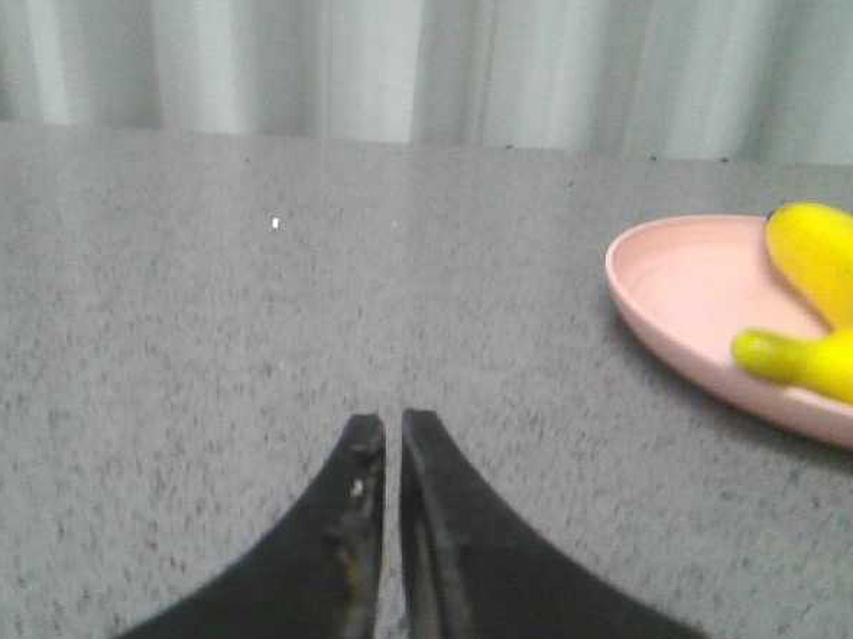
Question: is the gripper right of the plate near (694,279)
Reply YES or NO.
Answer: NO

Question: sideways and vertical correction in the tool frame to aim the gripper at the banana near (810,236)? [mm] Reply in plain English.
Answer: Aligning the claw with the banana near (810,236) in the gripper's own frame takes 212 mm to the right and 26 mm down.

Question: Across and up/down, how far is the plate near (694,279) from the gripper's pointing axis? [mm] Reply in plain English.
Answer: The in-plane displacement from the gripper axis to the plate near (694,279) amounts to 165 mm to the right and 54 mm down.

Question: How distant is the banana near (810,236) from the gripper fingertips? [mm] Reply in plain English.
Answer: The gap from the gripper tips to the banana near (810,236) is around 326 mm.

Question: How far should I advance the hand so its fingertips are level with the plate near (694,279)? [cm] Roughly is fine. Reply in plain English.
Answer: The forward distance from the fingertips along the gripper's axis to the plate near (694,279) is 26 cm.

